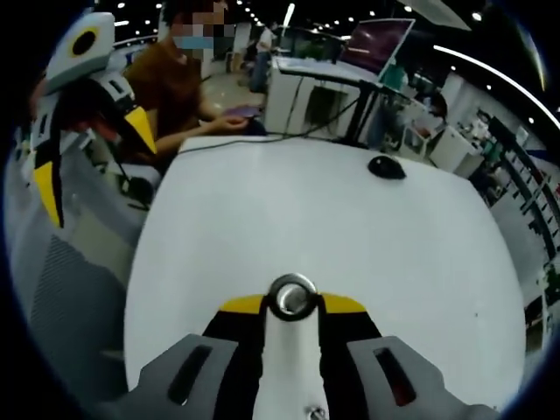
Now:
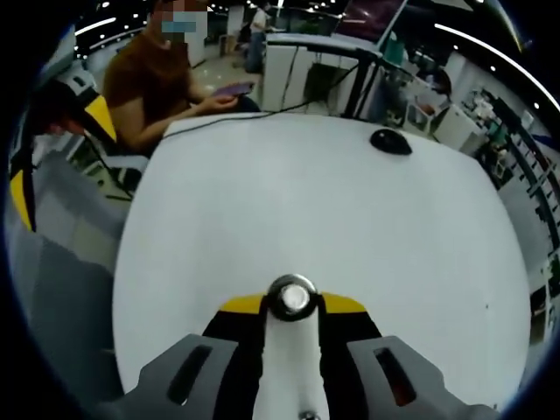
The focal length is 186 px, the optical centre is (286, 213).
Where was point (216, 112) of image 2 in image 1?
[227, 132]
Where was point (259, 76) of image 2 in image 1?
[263, 96]
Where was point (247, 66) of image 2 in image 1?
[251, 86]
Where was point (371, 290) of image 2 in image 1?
[368, 297]
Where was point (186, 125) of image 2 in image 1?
[201, 143]
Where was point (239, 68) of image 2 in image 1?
[244, 87]
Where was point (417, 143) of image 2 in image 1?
[412, 168]
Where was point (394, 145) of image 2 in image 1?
[389, 171]
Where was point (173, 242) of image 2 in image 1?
[190, 251]
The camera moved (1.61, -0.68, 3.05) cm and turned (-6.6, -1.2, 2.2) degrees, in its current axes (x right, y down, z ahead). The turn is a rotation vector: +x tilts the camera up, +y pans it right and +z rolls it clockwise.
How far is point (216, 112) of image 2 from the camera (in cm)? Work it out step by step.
Match in image 1: (227, 132)
Lens distortion: too large to triangulate
Estimated depth ≈ 43.8 cm
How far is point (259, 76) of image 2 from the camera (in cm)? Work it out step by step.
Match in image 1: (263, 96)
Lens distortion: too large to triangulate
Estimated depth ≈ 249.6 cm
